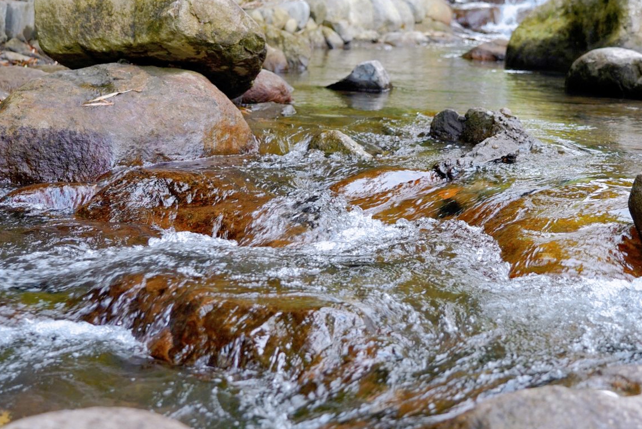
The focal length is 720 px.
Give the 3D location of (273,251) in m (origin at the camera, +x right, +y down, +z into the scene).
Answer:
(-0.22, 0.18, 3.45)

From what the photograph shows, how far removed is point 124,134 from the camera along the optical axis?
14.9 feet

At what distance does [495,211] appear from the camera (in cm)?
370

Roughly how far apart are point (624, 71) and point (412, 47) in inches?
222

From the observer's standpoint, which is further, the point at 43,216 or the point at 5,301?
the point at 43,216

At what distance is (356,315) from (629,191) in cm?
196

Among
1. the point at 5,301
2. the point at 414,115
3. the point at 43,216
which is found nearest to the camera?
the point at 5,301

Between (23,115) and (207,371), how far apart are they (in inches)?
106

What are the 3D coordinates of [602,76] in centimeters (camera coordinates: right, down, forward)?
(311, -152, 767)

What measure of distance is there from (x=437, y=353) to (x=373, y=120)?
12.5 ft

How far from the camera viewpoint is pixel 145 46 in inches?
197

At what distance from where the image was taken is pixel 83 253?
3.40 metres

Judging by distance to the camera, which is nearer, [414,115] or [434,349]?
[434,349]

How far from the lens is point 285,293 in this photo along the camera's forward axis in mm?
2841

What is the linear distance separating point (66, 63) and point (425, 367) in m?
4.04

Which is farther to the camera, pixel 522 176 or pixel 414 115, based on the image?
pixel 414 115

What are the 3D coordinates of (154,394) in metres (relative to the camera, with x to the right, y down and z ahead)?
(-0.52, 0.56, 2.29)

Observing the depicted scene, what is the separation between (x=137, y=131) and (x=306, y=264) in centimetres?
190

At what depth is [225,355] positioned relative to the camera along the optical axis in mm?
2498

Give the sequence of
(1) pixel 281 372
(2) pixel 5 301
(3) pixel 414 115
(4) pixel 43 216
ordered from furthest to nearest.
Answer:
(3) pixel 414 115
(4) pixel 43 216
(2) pixel 5 301
(1) pixel 281 372

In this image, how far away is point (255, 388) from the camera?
233 cm

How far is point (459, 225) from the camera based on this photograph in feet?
12.0

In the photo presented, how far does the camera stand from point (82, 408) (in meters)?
1.97
